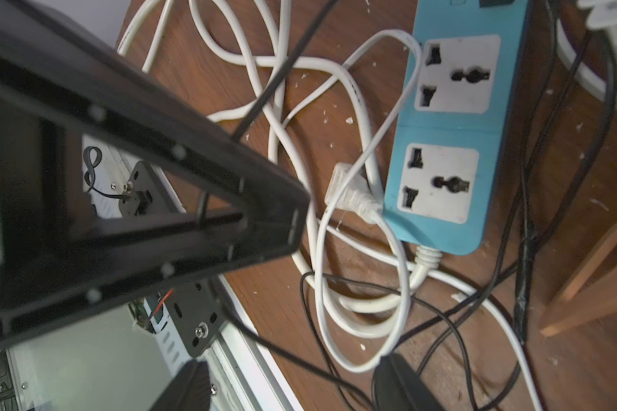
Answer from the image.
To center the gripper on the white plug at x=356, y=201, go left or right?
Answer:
right
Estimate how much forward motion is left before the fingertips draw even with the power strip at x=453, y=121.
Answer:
9.4 centimeters
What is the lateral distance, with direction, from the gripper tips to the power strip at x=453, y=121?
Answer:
8.1 centimeters to the right
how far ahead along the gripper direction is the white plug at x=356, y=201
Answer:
9.9 centimeters
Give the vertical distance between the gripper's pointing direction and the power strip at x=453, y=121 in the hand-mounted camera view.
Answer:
4.5 centimeters up
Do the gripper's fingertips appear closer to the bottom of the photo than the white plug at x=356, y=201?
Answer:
yes
